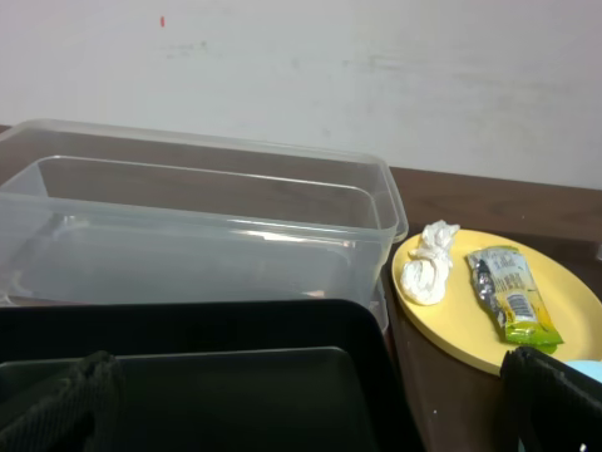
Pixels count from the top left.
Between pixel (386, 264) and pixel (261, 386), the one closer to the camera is pixel (261, 386).
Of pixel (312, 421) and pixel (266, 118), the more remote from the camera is pixel (266, 118).
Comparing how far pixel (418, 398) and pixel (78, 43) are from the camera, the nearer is pixel (418, 398).
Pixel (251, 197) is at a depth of 16 inches.
